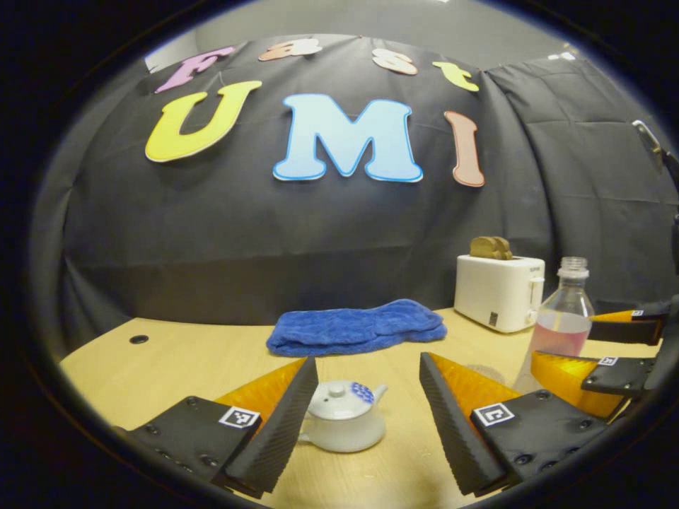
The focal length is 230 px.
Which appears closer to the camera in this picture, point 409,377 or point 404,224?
point 409,377

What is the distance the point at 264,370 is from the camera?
302mm

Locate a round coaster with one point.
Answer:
(487,372)

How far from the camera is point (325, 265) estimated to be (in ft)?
1.713

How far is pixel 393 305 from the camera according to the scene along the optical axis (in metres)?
0.532

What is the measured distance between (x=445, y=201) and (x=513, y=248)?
1.020 feet

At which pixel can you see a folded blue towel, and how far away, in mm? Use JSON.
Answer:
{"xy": [355, 326], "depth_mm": 420}

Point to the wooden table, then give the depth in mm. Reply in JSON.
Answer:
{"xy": [196, 367], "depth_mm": 279}

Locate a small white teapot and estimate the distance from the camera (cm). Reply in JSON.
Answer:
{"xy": [343, 424], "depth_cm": 13.0}

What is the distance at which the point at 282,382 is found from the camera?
0.106 meters

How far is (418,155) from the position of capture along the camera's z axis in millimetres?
537

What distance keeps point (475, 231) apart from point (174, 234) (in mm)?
822

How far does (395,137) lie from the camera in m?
0.524

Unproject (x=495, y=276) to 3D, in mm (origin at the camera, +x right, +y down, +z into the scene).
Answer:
(310, 47, 372)

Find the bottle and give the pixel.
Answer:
(564, 322)

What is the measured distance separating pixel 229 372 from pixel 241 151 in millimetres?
533

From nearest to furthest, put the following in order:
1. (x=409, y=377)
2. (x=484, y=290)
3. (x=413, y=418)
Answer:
(x=413, y=418) → (x=409, y=377) → (x=484, y=290)

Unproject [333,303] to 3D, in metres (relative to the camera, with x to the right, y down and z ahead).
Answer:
(-0.016, 0.135, 0.534)

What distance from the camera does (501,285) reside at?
0.354 m

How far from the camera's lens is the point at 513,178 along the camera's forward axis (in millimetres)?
569

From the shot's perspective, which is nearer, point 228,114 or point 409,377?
point 409,377

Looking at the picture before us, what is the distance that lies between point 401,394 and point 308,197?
46.9 cm
